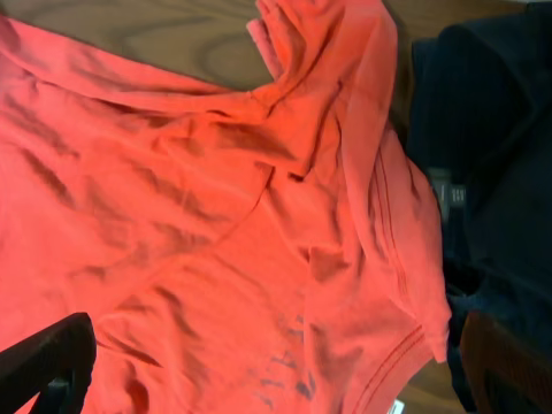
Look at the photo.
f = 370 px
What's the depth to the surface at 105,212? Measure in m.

0.343

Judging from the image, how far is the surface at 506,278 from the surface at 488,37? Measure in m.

0.153

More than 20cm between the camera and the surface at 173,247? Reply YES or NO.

YES

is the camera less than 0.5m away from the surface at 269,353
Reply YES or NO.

YES

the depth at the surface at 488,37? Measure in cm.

23.8

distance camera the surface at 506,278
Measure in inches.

8.7

